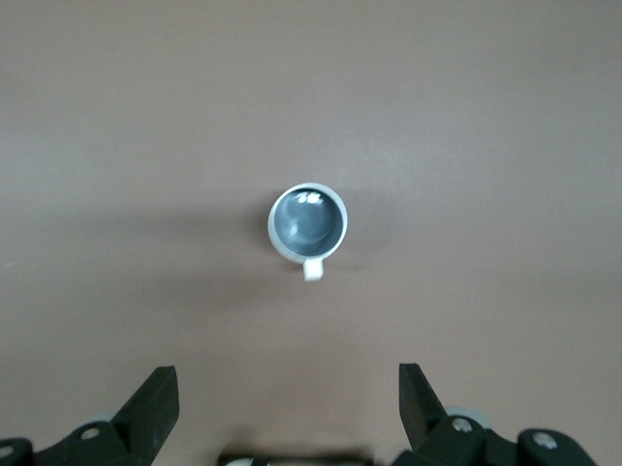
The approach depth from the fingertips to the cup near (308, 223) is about thirty centimetres.
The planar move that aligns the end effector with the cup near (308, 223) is one centimetre to the right and four centimetres up.
